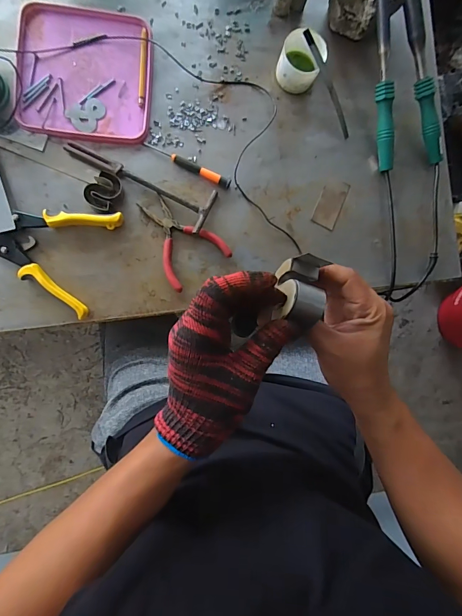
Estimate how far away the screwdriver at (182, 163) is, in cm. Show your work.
Opposite edges: (143, 143), (230, 186)
Physical size parallel to the image plane ≈ 14.7 cm
Size in pixels = √((230 - 143)² + (186 - 143)²) = 97 px
Focal length ≈ 350 px
Depth = focal length × physical size / size in pixels = 350 × 14.7 / 97 = 53.0 cm
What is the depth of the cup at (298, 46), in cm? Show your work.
Opposite edges: (315, 31), (285, 91)
Physical size parallel to the image plane ≈ 10.2 cm
Size in pixels = √((315 - 285)² + (91 - 31)²) = 67 px
Depth = focal length × physical size / size in pixels = 350 × 10.2 / 67 = 53.3 cm
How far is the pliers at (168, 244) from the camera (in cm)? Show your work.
Opposite edges: (138, 203), (231, 256)
Physical size parallel to the image plane ≈ 16.1 cm
Size in pixels = √((231 - 138)² + (256 - 203)²) = 107 px
Depth = focal length × physical size / size in pixels = 350 × 16.1 / 107 = 52.7 cm
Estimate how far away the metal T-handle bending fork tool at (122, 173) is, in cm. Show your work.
Opposite edges: (62, 148), (215, 200)
Physical size parallel to the image plane ≈ 23.7 cm
Size in pixels = √((215 - 62)² + (200 - 148)²) = 162 px
Depth = focal length × physical size / size in pixels = 350 × 23.7 / 162 = 51.2 cm
